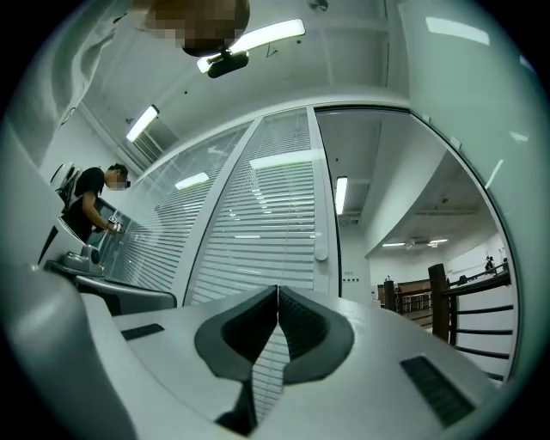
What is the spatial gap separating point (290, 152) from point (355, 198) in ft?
11.00

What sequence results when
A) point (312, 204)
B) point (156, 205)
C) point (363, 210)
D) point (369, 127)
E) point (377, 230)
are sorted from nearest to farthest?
point (312, 204) < point (156, 205) < point (369, 127) < point (377, 230) < point (363, 210)

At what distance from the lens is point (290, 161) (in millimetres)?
514

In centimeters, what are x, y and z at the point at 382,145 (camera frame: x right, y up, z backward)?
(201.4, 143.9, -185.4)

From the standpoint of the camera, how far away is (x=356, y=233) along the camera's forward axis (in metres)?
3.77

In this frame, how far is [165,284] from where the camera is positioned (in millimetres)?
379

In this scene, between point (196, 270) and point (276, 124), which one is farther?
point (276, 124)

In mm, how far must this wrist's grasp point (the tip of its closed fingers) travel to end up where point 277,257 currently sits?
237

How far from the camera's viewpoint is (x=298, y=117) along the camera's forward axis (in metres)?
0.76

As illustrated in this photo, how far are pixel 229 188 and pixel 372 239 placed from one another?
3.46 m

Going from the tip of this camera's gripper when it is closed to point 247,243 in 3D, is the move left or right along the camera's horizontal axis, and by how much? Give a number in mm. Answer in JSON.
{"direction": "left", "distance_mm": 82}

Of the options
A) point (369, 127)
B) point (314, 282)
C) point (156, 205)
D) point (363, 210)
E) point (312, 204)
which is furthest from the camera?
point (363, 210)

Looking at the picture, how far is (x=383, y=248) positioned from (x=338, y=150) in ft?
9.87

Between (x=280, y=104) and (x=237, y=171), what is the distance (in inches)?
43.86

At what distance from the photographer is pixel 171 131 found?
223.2 centimetres

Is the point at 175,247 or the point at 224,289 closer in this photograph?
the point at 224,289

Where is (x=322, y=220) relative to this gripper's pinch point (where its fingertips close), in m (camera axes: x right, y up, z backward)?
(0.125, 0.055, -0.219)

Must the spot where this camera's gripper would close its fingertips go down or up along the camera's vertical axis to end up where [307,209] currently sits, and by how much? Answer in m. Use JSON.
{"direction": "up", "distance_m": 0.088}

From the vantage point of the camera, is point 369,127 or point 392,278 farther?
point 392,278

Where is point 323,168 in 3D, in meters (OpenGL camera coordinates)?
(0.161, 0.184, -0.416)

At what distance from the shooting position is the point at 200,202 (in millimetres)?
557

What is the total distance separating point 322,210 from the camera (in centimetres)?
34.0

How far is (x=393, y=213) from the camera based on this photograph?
1845mm

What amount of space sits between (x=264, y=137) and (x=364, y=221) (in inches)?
146.26

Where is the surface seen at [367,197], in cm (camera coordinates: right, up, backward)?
(237.8, 63.0, -298.8)

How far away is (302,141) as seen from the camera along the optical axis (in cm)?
56.4

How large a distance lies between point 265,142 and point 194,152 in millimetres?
901
